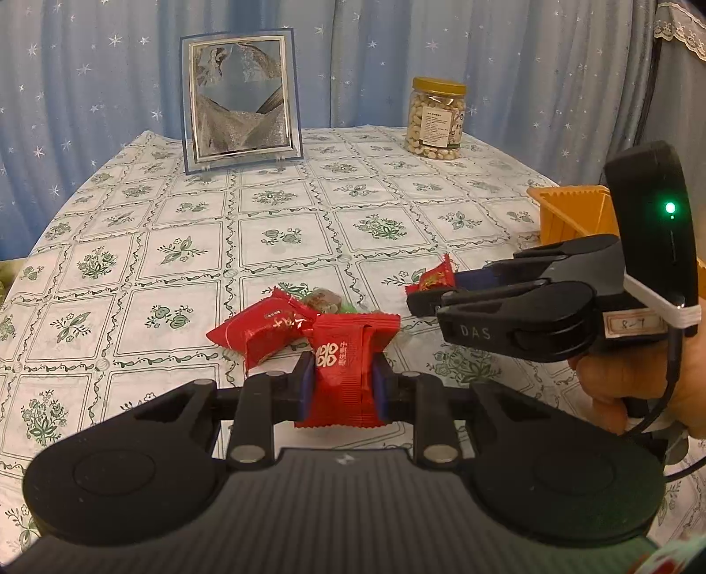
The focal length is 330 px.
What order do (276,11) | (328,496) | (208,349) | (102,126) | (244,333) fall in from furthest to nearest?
(102,126) → (276,11) → (208,349) → (244,333) → (328,496)

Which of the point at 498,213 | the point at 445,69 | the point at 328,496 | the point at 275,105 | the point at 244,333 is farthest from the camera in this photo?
the point at 445,69

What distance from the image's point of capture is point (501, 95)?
80.1 cm

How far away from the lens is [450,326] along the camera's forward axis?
0.169m

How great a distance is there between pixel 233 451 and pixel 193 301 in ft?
0.682

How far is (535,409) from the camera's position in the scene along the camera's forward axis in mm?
73

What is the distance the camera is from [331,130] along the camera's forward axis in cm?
65.4

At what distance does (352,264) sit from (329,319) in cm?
13.4

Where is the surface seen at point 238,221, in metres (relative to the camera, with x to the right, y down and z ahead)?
(-0.110, -0.061, 0.332)

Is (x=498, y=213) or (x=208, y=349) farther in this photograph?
(x=498, y=213)

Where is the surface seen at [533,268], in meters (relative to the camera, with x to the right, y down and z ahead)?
(0.124, -0.008, 0.191)

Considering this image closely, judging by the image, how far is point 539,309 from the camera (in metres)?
0.129

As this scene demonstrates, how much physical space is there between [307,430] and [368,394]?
6.2cm

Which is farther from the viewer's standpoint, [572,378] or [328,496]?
[572,378]

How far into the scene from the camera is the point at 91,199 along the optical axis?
378 millimetres

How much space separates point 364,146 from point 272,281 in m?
0.391

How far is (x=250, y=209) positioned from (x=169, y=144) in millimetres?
375

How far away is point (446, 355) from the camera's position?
0.217m

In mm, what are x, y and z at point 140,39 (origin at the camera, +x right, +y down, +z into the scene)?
(-430, -505, 455)

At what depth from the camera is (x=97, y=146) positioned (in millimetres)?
572

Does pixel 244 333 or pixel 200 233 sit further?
pixel 200 233

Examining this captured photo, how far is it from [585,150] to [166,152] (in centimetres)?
137.3

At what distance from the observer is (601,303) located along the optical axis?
4.41 inches
